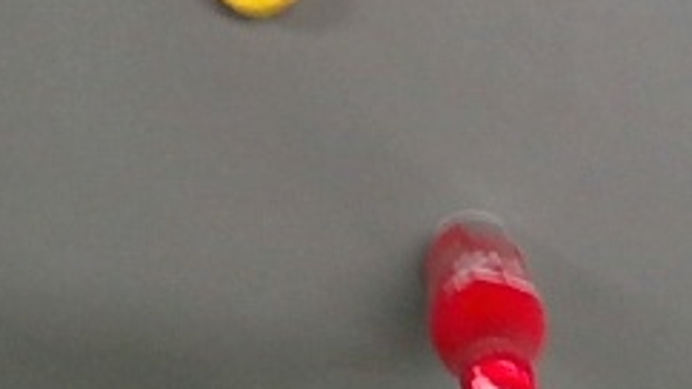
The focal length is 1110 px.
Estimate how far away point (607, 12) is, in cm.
58.2
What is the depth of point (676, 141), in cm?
59.1
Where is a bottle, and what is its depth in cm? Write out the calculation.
Pixel: (487, 316)
Edges: (430, 320), (544, 320)
Apparent span = 544 - 430 = 114 px
Real span ~ 4.9 cm
Distance = focal length * real span / apparent span = 1110 * 4.9 / 114 = 47.7 cm
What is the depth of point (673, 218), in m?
0.596
